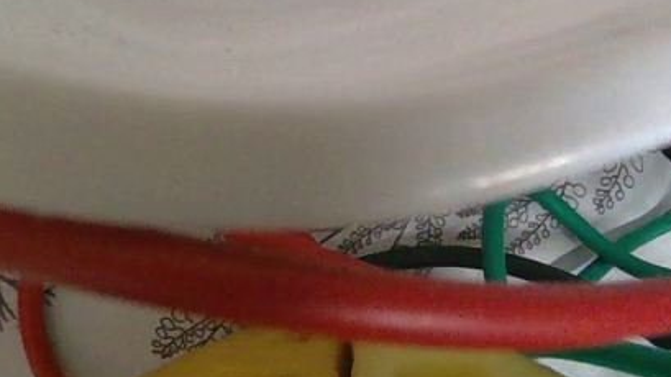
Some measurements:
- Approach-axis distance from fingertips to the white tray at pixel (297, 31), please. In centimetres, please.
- 2.2 centimetres
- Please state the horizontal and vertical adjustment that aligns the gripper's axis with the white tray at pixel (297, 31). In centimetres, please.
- left by 0.7 centimetres; up by 3.9 centimetres
